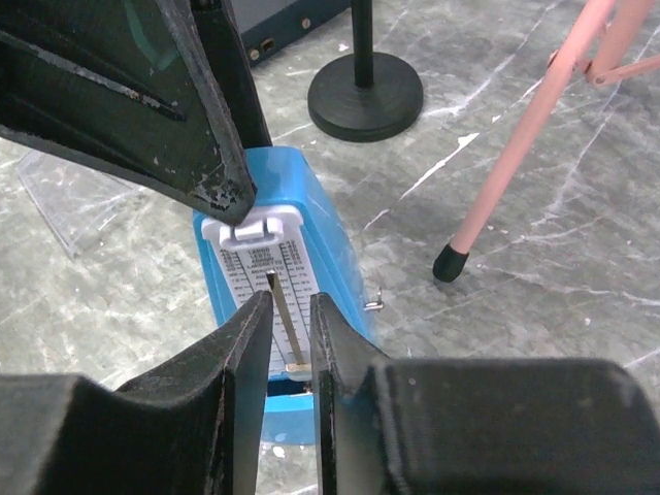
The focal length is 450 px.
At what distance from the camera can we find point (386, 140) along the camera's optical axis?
41.0cm

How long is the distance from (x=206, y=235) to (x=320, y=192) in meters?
0.048

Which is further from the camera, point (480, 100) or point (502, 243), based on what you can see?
point (480, 100)

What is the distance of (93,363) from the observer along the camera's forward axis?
1.078 ft

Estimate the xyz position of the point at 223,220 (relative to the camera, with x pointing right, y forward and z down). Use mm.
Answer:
(-33, 137, -8)

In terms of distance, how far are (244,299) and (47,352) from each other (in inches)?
10.17

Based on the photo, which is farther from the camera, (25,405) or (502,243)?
(502,243)

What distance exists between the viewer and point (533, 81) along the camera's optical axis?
429mm

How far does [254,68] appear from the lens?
0.476m

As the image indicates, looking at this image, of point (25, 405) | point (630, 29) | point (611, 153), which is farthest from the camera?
point (611, 153)

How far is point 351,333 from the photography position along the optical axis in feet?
0.343

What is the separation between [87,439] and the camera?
0.112 feet

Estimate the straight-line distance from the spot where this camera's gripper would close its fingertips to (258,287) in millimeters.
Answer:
21

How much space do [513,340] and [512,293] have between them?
1.40 inches

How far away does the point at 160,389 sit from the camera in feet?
0.225

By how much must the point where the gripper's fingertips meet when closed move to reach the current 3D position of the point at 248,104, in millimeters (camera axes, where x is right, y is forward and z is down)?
(-16, 8, -69)

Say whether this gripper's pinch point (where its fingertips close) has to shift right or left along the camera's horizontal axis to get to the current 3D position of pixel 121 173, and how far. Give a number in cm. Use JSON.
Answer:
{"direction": "left", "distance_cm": 4.7}

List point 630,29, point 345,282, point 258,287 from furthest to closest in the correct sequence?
point 630,29 > point 345,282 > point 258,287

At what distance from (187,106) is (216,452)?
3.52 inches

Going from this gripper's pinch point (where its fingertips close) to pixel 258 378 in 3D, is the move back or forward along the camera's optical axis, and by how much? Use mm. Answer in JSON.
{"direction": "back", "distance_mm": 35}

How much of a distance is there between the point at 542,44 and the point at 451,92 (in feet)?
0.371

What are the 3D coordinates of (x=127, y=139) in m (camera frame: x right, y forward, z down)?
(-0.057, 0.122, -0.030)

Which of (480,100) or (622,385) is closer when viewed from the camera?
(622,385)

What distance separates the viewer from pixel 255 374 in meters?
0.108

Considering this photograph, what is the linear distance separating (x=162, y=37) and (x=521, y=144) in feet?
0.767

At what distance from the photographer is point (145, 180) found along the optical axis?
0.128 metres

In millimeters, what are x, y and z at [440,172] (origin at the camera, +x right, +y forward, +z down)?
(94, 387, -64)
